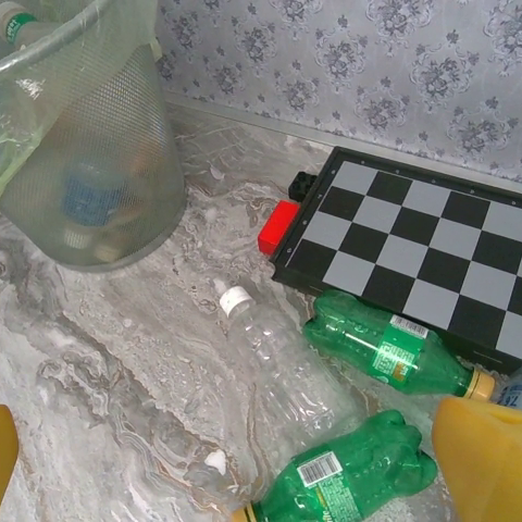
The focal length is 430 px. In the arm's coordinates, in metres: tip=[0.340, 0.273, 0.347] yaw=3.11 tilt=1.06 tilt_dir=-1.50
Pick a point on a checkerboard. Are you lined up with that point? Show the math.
Checkerboard: pixel (437, 249)
Where the gripper would land, going straight down: (291, 521)
Offset right in the image ≈ 0.170 m
Offset up in the image ≈ 0.225 m
Image right, in the arm's axes = (cos(yaw), sin(yaw)) = (cos(3.11), sin(3.11)) = (-1.000, 0.032)
Image up, in the arm's axes = (-sin(yaw), cos(yaw)) = (-0.032, -1.000)
Move = offset right * image right + offset up * image up = 0.170 * (-1.000, 0.032) + 0.225 * (-0.032, -1.000) = (-0.177, -0.220) m
Goal = tip + move = (0.340, 0.273) + (-0.177, -0.220) = (0.163, 0.053) m
Distance to move = sqrt((-0.177)^2 + (-0.220)^2) = 0.282 m
Lined up (within 0.02 m)? 0.282 >= 0.02, so no
